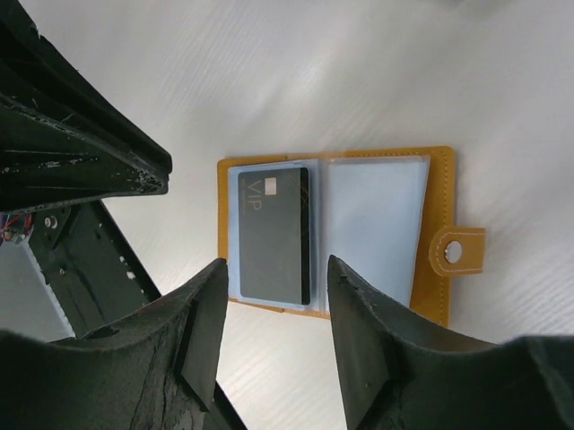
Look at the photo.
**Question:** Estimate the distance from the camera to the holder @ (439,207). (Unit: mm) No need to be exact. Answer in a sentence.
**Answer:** It's about 182mm away.

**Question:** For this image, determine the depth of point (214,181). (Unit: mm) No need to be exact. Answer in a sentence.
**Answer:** I'd say 265mm.

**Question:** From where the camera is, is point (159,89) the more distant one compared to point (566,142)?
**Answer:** yes

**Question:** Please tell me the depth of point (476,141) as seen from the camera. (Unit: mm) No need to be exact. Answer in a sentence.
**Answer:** It's about 177mm away.

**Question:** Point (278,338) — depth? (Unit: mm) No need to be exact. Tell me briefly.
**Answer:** 243mm, roughly.

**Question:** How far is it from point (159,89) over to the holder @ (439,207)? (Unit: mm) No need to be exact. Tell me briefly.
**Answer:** ~239mm

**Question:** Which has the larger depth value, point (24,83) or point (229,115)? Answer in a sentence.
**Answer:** Point (229,115) is further away.

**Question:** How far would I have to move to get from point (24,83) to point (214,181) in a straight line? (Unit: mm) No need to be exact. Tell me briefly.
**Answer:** roughly 142mm

